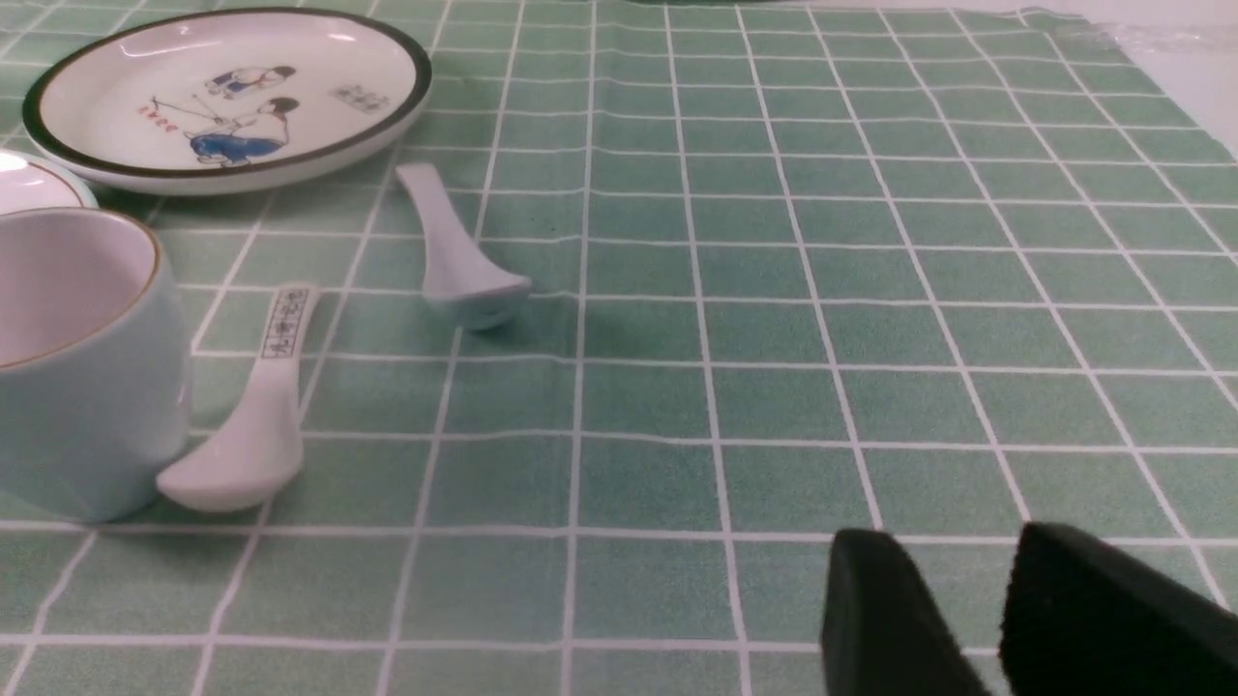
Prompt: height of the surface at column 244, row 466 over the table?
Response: Around 1.7 centimetres.

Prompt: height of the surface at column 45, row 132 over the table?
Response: Around 2.2 centimetres.

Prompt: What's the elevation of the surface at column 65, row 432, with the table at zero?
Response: Around 4.8 centimetres.

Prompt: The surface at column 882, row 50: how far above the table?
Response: Around 0.0 centimetres.

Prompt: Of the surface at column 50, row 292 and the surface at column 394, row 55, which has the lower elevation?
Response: The surface at column 394, row 55.

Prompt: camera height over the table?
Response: Around 22.4 centimetres.

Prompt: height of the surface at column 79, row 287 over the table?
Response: Around 5.3 centimetres.

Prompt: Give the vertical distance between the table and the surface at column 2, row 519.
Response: Around 0.0 centimetres.

